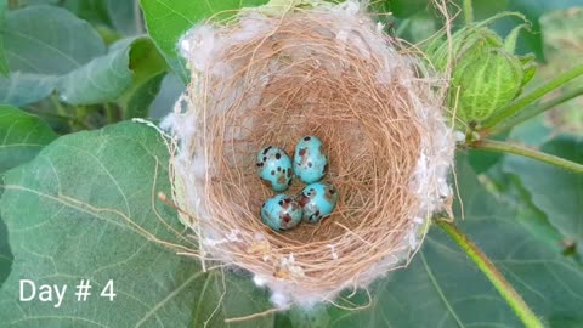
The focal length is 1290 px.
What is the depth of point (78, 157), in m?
0.373
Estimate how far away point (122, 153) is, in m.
0.377
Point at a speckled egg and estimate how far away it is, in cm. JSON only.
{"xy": [310, 159], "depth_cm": 43.7}
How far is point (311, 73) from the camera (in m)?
0.415
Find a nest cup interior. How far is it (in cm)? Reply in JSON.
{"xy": [294, 108], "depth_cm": 43.3}
